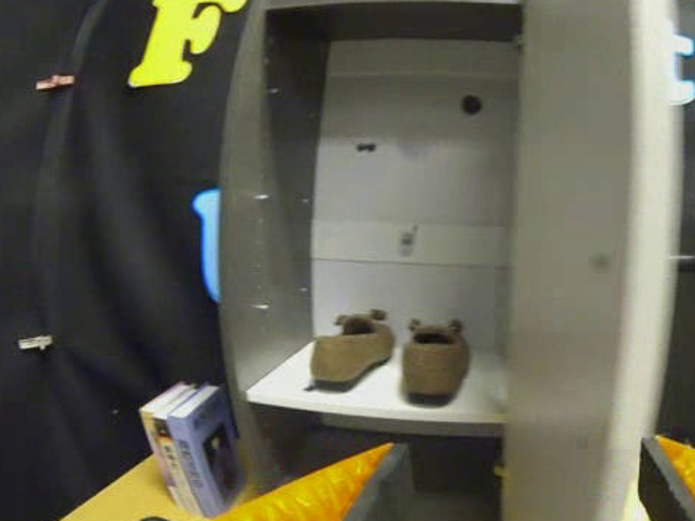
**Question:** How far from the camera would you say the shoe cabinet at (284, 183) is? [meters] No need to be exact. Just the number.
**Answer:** 0.73

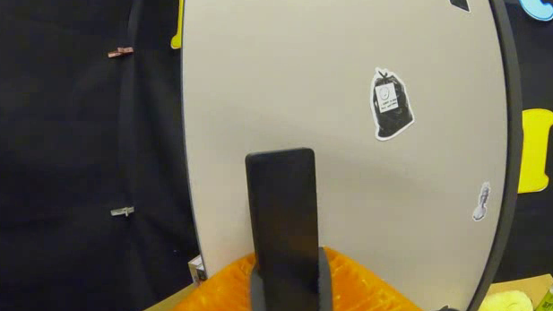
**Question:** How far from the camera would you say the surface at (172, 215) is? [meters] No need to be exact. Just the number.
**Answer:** 1.03

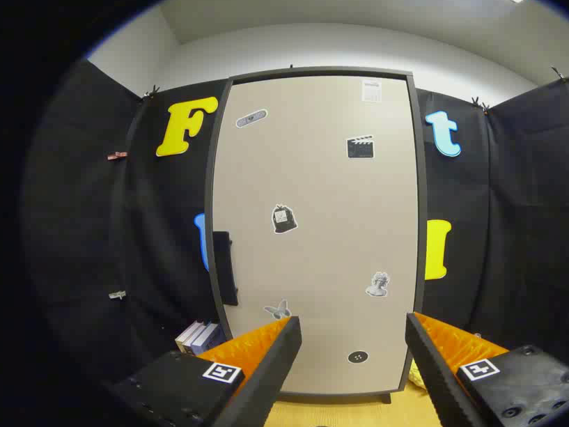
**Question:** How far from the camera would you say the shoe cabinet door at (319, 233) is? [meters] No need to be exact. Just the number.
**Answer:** 0.35

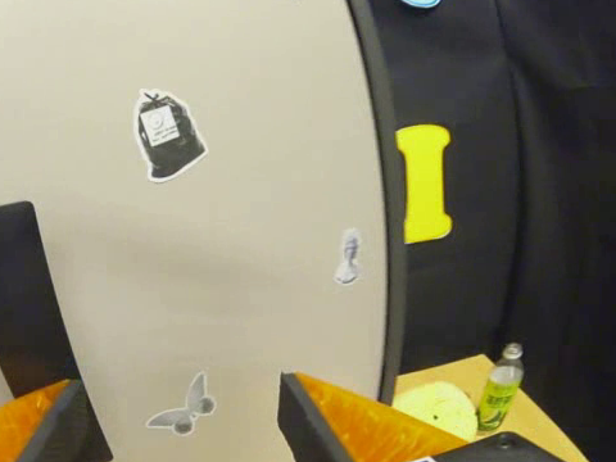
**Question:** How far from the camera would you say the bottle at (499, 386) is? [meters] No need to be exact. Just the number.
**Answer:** 0.64

